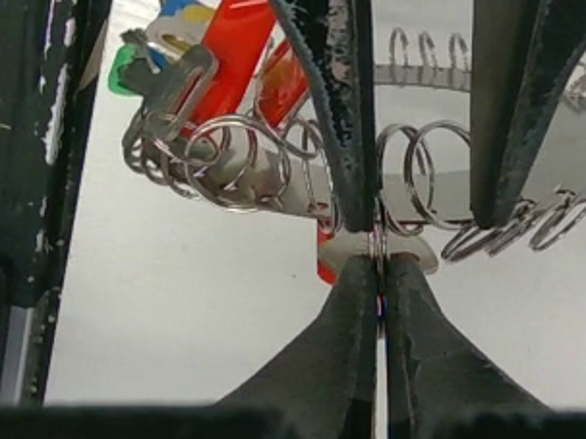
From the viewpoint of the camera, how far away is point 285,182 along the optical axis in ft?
0.54

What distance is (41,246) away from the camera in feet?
1.23

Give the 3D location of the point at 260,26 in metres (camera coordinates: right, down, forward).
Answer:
(-0.007, -0.043, 0.170)

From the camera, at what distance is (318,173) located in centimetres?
16.4

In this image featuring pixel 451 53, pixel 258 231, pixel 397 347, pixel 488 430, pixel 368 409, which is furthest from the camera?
pixel 258 231

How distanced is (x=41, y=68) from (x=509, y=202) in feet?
0.88

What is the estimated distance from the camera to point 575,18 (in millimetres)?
88

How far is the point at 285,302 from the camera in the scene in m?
0.38

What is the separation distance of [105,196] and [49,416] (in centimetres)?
33.7

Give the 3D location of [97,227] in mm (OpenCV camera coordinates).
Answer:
(-91, 3, 372)

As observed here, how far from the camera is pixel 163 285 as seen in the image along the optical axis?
15.07 inches

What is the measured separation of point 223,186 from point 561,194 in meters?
0.07

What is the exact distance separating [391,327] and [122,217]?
10.92 inches

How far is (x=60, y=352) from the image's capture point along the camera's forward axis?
1.317 ft

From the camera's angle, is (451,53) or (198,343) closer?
(451,53)

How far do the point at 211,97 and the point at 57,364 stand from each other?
10.82 inches

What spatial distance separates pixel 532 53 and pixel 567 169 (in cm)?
7.3

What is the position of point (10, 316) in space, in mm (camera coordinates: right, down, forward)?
(-136, 47, 390)

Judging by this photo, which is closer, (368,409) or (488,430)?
(488,430)

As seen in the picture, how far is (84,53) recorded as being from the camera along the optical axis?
33.7 centimetres

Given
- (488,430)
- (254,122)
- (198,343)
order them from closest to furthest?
(488,430) < (254,122) < (198,343)

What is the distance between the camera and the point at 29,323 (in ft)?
1.29
